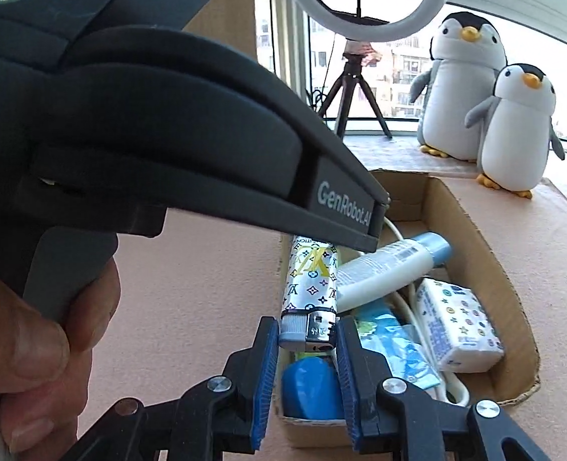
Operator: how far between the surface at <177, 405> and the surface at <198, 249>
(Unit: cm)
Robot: 28.7
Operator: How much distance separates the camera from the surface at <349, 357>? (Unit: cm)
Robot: 9.1
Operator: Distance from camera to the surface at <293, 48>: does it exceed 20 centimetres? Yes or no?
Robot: yes
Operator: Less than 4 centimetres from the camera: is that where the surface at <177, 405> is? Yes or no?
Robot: no
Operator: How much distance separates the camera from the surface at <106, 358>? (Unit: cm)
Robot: 23.4
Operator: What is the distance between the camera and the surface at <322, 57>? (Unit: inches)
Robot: 21.2
